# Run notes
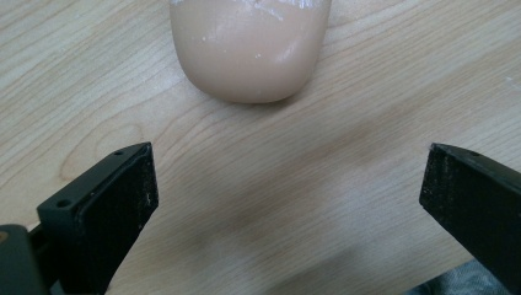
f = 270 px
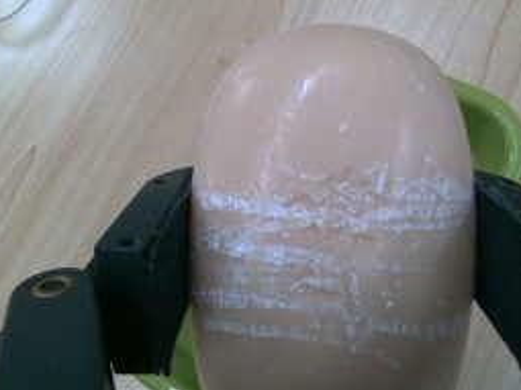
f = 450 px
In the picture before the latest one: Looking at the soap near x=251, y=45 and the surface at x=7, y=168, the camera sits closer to the soap near x=251, y=45.
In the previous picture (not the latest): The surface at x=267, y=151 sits 0.119m from the camera.
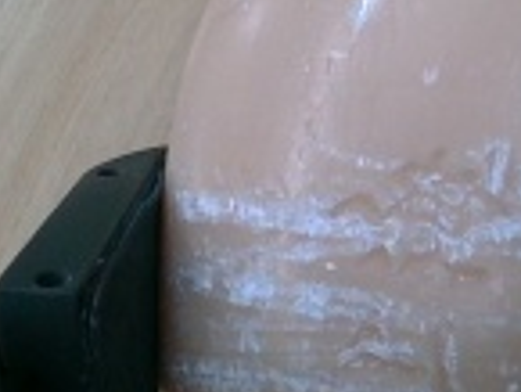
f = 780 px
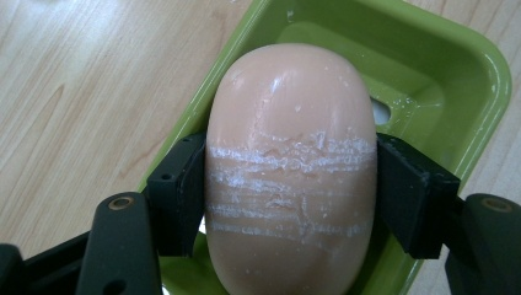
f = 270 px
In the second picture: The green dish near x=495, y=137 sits 0.131m from the camera.
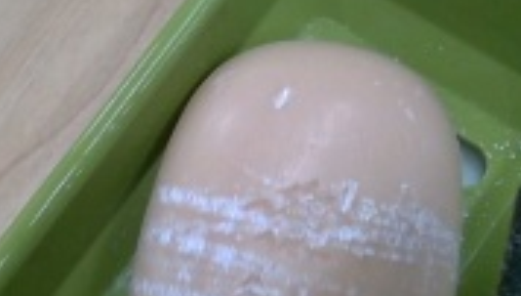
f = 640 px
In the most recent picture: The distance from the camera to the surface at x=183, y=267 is 0.110m.
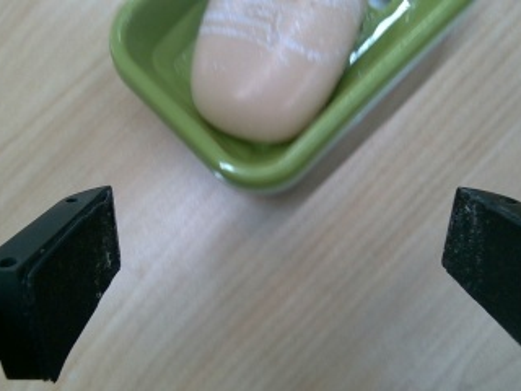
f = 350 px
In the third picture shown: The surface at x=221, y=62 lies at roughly 0.083m from the camera.
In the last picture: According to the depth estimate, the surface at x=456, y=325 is 0.144m from the camera.
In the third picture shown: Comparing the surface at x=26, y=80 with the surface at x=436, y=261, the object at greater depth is the surface at x=26, y=80.
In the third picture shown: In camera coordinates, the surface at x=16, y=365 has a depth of 0.070m.
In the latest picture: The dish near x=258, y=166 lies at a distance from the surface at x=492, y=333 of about 0.115m.
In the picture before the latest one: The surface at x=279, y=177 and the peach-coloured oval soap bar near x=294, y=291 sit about 0.020m from each other.
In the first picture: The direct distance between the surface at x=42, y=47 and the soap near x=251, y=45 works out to 0.097m.
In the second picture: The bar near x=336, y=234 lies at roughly 0.073m from the camera.
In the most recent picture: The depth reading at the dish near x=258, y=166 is 0.121m.
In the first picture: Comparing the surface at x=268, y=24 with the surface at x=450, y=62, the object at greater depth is the surface at x=450, y=62.
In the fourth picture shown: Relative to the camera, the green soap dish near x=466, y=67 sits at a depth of 0.087m.
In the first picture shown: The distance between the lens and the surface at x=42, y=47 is 0.116m.
